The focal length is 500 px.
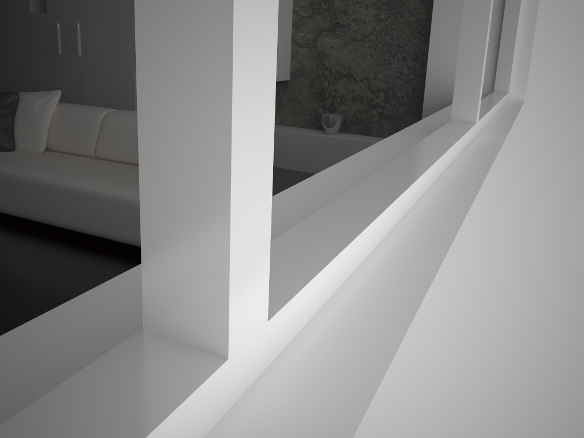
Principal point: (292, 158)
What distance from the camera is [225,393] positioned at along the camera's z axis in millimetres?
502

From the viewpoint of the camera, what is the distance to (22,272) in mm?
2652

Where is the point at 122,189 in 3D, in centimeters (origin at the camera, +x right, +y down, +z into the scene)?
(-98, 18, 289)

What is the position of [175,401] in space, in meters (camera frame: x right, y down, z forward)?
(-0.10, 0.21, 0.44)

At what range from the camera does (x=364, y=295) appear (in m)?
0.76

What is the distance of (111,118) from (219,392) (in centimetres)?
341

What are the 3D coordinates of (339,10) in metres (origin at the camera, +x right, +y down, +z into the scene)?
(0.45, -1.43, 4.84)

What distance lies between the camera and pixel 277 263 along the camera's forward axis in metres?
0.72

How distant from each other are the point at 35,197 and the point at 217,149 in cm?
310

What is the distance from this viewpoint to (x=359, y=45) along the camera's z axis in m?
4.81

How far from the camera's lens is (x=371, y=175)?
4.04ft

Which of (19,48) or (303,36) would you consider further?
(19,48)

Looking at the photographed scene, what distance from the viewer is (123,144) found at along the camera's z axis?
3.53 metres

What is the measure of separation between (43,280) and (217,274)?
8.10ft

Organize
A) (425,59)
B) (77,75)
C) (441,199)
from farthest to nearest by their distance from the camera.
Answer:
(77,75) > (425,59) > (441,199)

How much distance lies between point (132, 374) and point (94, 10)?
6.12m

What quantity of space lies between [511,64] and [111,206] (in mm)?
3125

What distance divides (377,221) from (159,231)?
52 cm

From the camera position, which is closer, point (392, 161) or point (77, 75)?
point (392, 161)

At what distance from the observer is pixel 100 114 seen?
3685 millimetres

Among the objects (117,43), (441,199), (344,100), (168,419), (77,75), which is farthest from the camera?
(77,75)

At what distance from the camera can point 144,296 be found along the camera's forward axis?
0.53m

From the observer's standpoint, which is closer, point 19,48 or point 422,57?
point 422,57
